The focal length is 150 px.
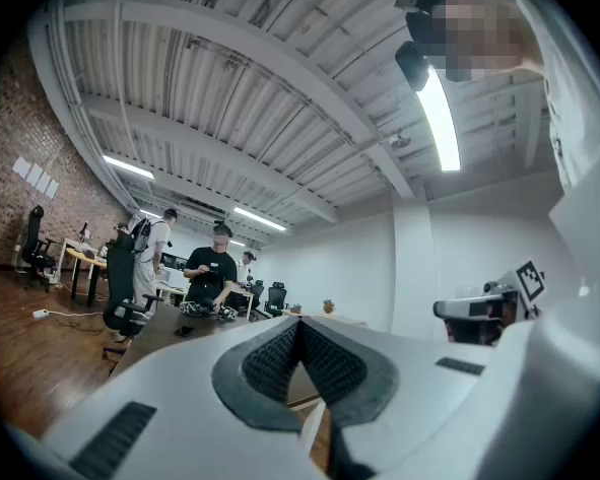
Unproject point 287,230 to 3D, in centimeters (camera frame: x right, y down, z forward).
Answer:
(-36.3, -27.4, 455.1)

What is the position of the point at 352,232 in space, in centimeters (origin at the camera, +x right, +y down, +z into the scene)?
(106.0, -14.2, 299.0)

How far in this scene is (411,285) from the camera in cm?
174.7

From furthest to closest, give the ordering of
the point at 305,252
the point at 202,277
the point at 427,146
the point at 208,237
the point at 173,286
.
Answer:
1. the point at 208,237
2. the point at 305,252
3. the point at 173,286
4. the point at 427,146
5. the point at 202,277

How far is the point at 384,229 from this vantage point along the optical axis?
2.492m

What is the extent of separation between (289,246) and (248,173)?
2.692 m

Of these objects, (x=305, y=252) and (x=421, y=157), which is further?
(x=305, y=252)

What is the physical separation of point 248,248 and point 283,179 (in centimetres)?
363.9

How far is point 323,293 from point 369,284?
104.9cm

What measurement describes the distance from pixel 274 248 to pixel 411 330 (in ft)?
14.343

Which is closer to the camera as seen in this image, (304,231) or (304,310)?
(304,310)

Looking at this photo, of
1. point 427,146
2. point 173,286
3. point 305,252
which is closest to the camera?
point 427,146

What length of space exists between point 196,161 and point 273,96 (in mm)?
2006

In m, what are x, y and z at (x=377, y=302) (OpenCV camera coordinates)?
(1.261, 1.029, 2.260)

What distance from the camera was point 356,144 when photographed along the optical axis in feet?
5.718

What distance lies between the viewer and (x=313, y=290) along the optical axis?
3399mm

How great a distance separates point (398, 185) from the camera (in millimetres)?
1836

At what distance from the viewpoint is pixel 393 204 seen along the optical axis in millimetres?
2229

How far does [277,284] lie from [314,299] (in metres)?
1.235

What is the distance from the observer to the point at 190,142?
167.3 centimetres

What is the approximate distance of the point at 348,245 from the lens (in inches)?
118.13

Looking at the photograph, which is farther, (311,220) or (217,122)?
(311,220)

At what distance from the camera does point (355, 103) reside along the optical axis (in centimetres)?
126.1
